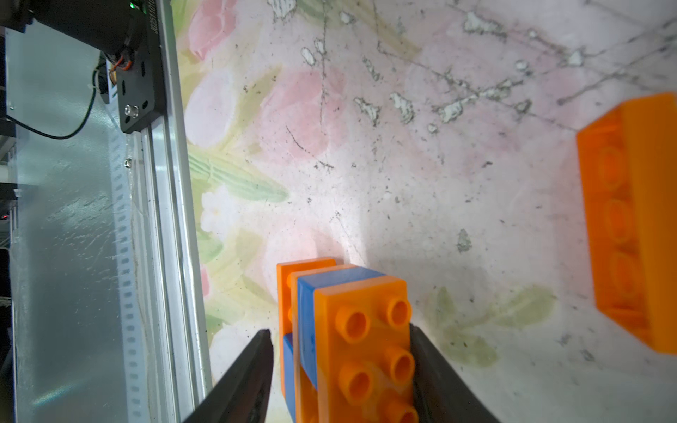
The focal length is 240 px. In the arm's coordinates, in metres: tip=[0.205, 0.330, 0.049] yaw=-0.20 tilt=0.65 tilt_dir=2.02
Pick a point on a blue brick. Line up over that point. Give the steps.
Blue brick: pixel (306, 331)
Where the gripper would land: (336, 342)
Gap right in the image ≈ -0.005 m
Gap up in the image ≈ 0.008 m
Image right, in the arm's axes = (cos(yaw), sin(yaw)) = (cos(-0.20), sin(-0.20)) = (0.980, -0.199)
Image up, in the arm's axes = (-sin(yaw), cos(yaw)) = (0.199, 0.980)
Move = gap right × image right + gap up × image up = -0.005 × (0.980, -0.199) + 0.008 × (0.199, 0.980) = (-0.003, 0.009) m
Target = tip + move = (0.205, 0.330) + (-0.003, 0.009) = (0.202, 0.339) m
Distance to move = √((-0.003)² + 0.009²) = 0.009 m
Already lined up (within 0.02 m)? 0.009 < 0.02, so yes
